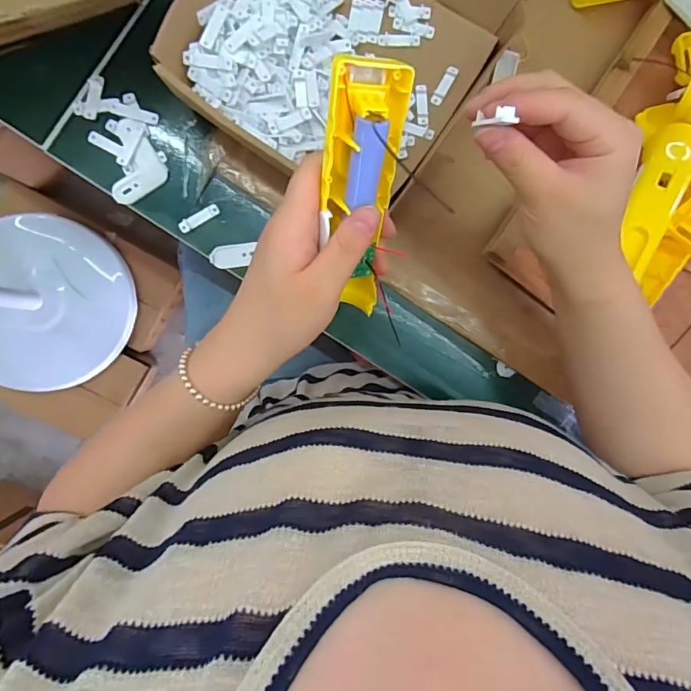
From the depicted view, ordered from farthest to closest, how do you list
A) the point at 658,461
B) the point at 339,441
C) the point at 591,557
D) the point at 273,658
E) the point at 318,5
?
the point at 318,5 > the point at 658,461 > the point at 339,441 > the point at 591,557 > the point at 273,658

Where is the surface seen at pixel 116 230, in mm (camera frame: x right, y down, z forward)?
(-488, -249, 1041)

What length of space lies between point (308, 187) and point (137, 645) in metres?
0.224

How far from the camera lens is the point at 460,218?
1.372 feet

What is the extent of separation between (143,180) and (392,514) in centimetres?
35.9

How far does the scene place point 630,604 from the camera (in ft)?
0.588

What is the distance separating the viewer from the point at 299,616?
0.579 feet

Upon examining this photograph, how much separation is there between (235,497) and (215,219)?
267 mm

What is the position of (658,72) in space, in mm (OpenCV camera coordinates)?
(296, -257, 401)

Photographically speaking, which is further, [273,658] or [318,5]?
[318,5]

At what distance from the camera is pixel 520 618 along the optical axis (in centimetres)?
17.5

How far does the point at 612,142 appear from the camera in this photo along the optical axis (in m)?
0.222

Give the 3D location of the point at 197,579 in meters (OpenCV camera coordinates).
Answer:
(-0.061, 0.098, 0.202)

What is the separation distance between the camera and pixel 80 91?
0.406m

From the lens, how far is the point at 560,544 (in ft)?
0.662

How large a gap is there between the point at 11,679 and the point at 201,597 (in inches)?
2.59

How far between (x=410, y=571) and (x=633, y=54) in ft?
1.547

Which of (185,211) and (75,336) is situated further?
(75,336)

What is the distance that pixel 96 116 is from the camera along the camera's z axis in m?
0.408

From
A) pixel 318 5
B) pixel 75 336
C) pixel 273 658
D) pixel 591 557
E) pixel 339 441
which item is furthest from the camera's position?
pixel 75 336

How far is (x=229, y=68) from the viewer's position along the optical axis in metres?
0.370

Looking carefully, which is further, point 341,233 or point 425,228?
point 425,228

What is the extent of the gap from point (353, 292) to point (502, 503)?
6.86 inches
